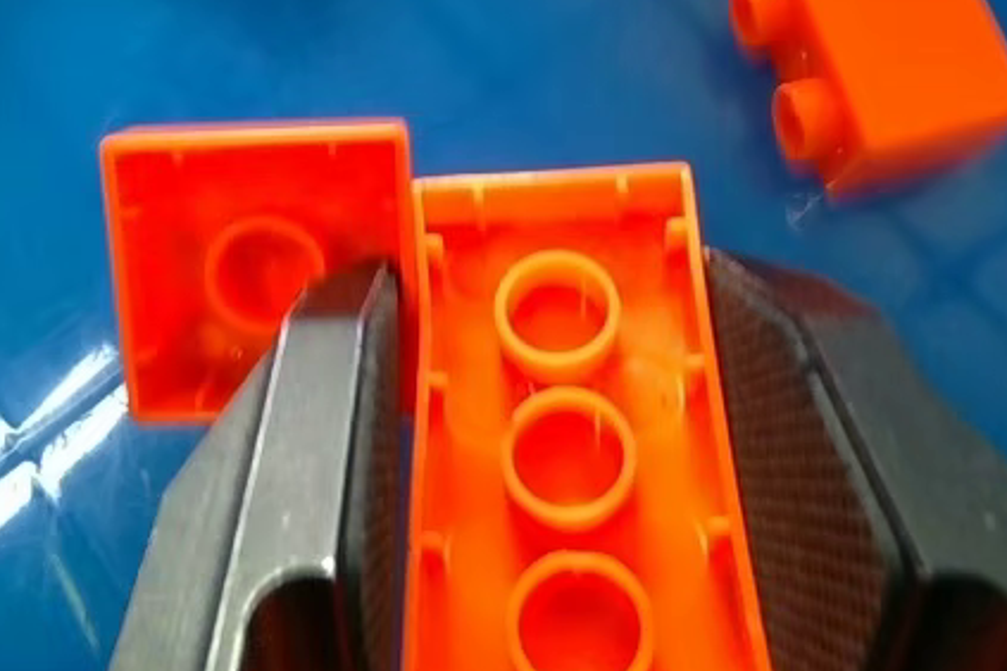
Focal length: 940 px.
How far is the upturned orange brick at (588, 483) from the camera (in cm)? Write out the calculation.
True size ≈ 3.0 cm
Edges: (413, 483), (734, 483)
Size in the image = 734 − 413 = 321 px
Distance = focal length × true size / size in the image = 940 × 3.0 / 321 = 8.8 cm
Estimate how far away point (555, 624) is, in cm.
8.4
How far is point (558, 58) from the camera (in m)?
0.126
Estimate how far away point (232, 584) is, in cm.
6.1
